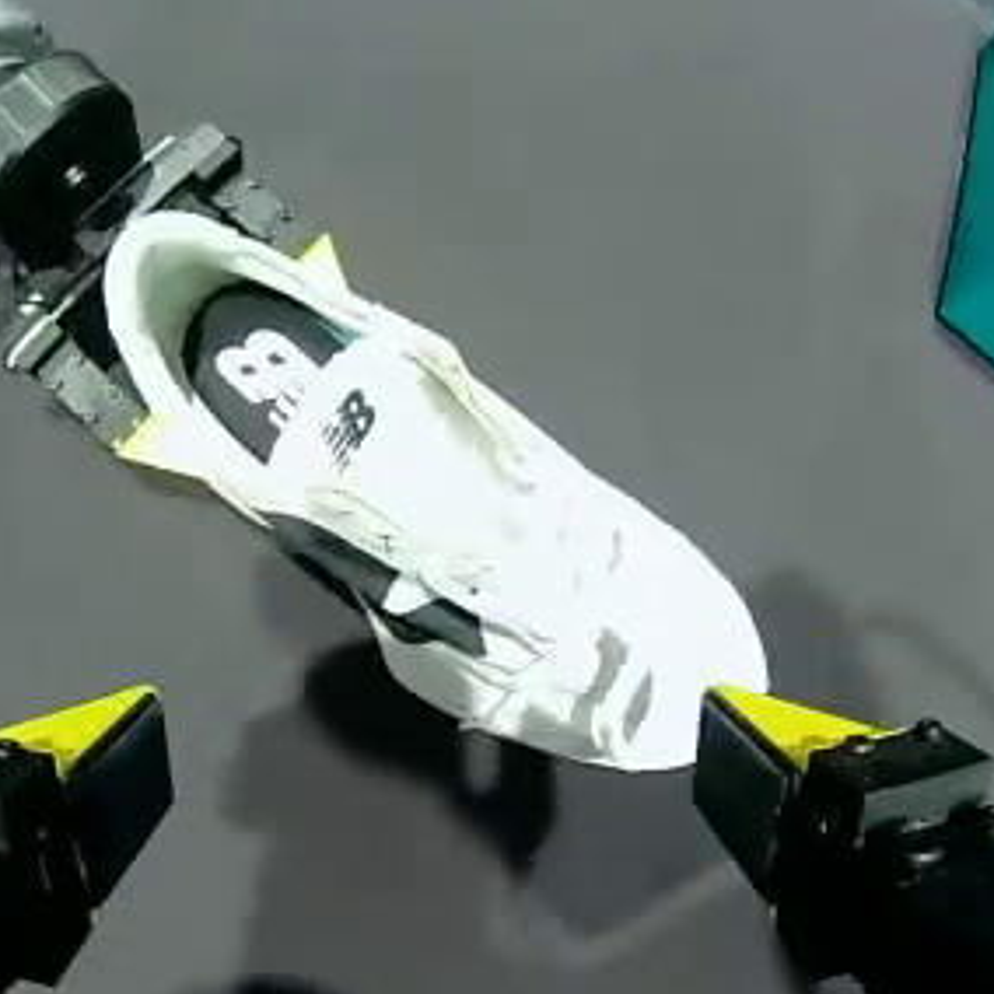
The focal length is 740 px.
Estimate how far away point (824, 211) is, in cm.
36.5
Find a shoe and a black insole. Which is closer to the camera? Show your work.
Shoe: at (537, 607), depth ≈ 22.8 cm
Black insole: at (257, 344), depth ≈ 28.6 cm
Comparison: 22.8 < 28.6
Closer: shoe
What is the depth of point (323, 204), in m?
0.353
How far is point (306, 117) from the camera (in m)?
0.366
